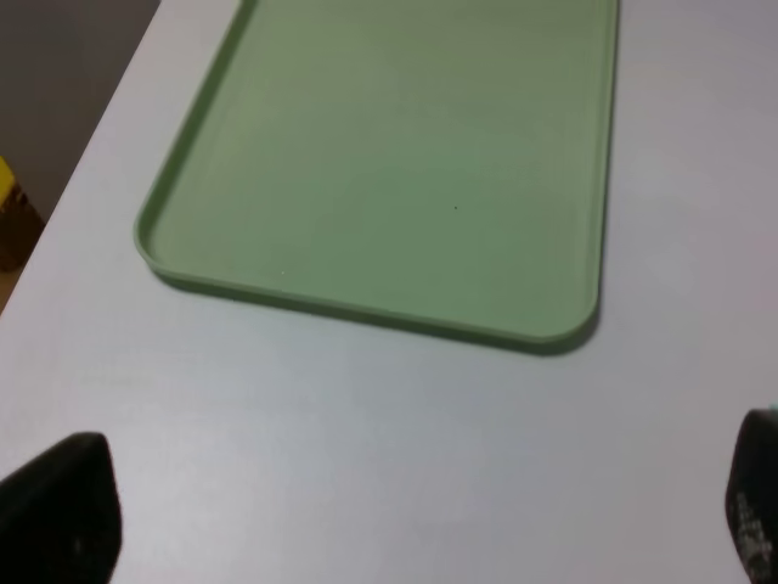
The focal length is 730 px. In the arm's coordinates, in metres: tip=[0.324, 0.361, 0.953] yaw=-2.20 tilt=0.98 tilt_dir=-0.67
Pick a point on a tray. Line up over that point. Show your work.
Tray: at (401, 169)
Spot straight below the gripper: below the image
Error right in the image ≈ 0.013 m
Error up in the image ≈ 0.262 m
Image right, in the arm's axes = (cos(yaw), sin(yaw)) = (cos(-2.20), sin(-2.20)) = (-0.589, -0.808)
Image up, in the arm's axes = (-sin(yaw), cos(yaw)) = (0.808, -0.589)
Move = error right · image right + error up · image up = 0.013 · (-0.589, -0.808) + 0.262 · (0.808, -0.589) = (0.204, -0.165) m
New position = tip + move = (0.324, 0.361) + (0.204, -0.165) = (0.528, 0.196) m
Distance to move = √(0.204² + (-0.165)²) = 0.262 m
Lined up before the move (within 0.02 m)? 0.262 ≥ 0.02, so no
